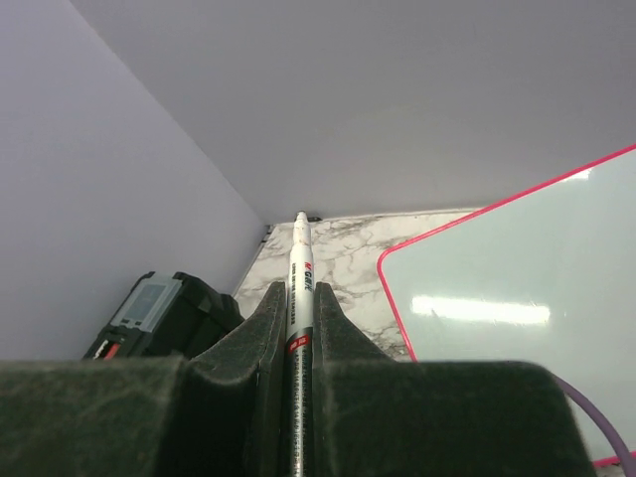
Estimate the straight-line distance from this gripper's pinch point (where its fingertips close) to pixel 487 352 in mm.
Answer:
378

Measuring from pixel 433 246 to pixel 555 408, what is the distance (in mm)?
484

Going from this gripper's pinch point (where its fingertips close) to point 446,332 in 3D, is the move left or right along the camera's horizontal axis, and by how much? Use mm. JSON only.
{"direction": "right", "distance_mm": 158}

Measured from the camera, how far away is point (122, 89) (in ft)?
2.609

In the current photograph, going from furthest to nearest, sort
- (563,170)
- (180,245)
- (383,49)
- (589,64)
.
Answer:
(180,245) → (563,170) → (383,49) → (589,64)

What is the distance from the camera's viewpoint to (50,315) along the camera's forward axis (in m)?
0.680

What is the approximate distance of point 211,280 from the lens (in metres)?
0.958

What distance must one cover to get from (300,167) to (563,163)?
49.9cm

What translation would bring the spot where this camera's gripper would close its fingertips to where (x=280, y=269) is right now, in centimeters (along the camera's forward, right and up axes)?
(77.3, -8.8, -4.9)

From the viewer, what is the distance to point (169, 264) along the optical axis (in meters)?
0.870

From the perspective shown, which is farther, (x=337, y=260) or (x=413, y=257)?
(x=337, y=260)

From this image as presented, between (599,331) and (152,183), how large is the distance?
2.699 ft

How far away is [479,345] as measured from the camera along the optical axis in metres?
0.455

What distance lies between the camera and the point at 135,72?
0.816 metres

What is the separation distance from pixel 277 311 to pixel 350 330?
23mm

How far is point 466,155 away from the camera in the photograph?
672 millimetres

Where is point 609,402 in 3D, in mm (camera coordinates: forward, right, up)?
(402, 301, -169)

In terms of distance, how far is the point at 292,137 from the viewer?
2.625ft

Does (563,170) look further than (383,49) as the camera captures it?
Yes

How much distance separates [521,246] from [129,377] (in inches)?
19.95

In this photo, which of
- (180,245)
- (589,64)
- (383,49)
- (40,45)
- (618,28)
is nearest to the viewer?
(618,28)

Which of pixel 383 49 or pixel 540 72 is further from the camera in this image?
pixel 383 49

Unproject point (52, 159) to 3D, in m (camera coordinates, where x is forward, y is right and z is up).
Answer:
(0.690, -0.480, 0.145)

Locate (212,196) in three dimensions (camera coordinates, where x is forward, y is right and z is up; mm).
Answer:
(970, -270, 110)

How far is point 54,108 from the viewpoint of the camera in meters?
0.695

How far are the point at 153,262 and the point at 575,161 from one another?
0.813 metres

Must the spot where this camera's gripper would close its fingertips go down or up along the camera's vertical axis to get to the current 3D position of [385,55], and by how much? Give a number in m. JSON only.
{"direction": "up", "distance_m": 0.299}
